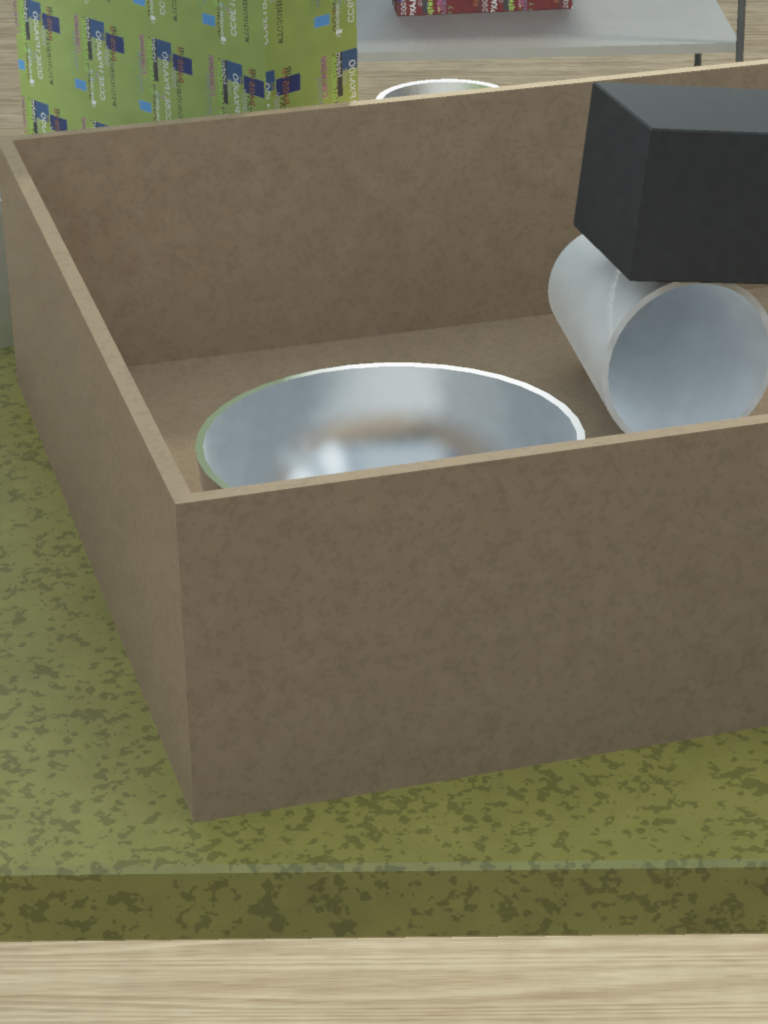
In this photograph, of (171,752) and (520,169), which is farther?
(520,169)

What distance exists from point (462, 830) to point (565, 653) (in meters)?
0.071

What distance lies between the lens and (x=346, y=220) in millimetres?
1215

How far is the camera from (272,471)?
1027 millimetres

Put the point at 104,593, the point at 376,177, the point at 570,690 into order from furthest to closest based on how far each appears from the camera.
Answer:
the point at 376,177, the point at 104,593, the point at 570,690

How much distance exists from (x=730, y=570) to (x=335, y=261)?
0.396 metres

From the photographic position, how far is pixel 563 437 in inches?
39.24

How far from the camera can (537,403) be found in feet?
3.323

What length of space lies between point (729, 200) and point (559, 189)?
186mm

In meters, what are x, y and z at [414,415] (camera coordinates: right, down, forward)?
(0.013, -0.040, 1.045)

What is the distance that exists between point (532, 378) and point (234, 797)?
386mm

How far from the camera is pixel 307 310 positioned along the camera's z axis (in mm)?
1229

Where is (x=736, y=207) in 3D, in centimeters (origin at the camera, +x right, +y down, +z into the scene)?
(14.7, -12.7, 106.6)

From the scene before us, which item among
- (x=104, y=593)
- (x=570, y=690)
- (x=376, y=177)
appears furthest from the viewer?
(x=376, y=177)

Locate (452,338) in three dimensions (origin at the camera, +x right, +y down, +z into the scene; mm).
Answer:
(33, -84, 1240)

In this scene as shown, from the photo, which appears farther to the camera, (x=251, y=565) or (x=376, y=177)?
(x=376, y=177)

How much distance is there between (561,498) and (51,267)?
0.918 feet

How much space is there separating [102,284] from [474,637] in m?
0.398

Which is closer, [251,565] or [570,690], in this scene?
[251,565]

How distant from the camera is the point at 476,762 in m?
0.886

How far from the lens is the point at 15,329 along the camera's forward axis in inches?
46.73

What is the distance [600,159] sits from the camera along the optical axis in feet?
3.613

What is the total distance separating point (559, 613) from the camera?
86.9 cm
